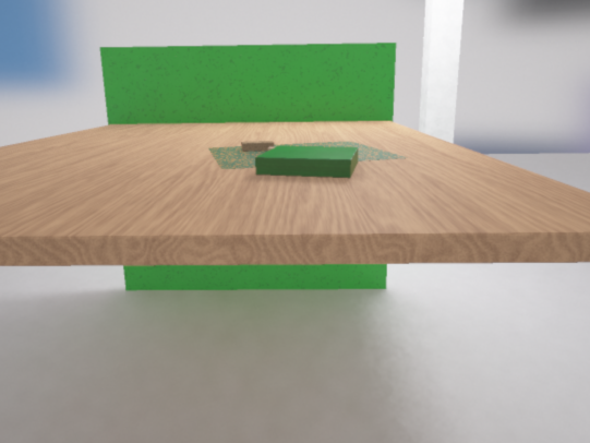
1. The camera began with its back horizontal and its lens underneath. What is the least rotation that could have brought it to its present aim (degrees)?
72°
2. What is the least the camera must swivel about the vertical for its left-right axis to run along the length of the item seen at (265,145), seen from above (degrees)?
12°
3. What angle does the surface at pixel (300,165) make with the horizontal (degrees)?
90°
